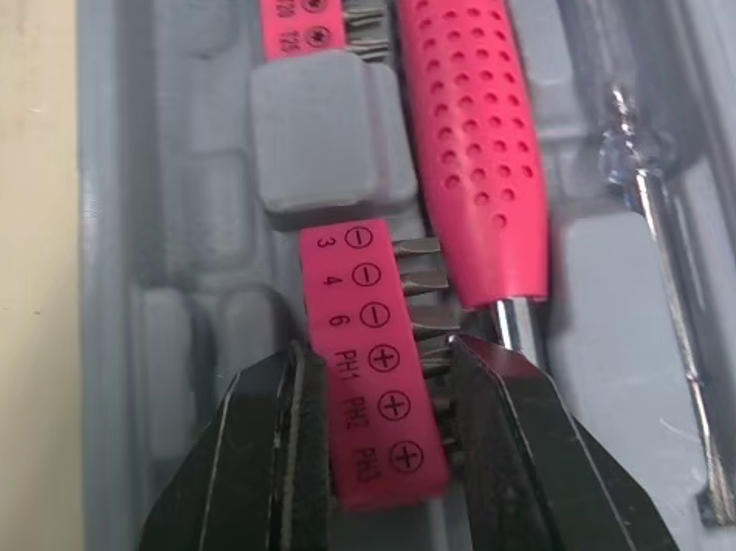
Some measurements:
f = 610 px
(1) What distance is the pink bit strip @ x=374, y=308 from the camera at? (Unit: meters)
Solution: About 0.107 metres.
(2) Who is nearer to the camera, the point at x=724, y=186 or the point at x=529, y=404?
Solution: The closer one is the point at x=529, y=404.
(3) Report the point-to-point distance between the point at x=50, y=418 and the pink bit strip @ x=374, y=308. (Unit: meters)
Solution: roughly 0.076 metres
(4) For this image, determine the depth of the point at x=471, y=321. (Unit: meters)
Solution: 0.113 metres or so.
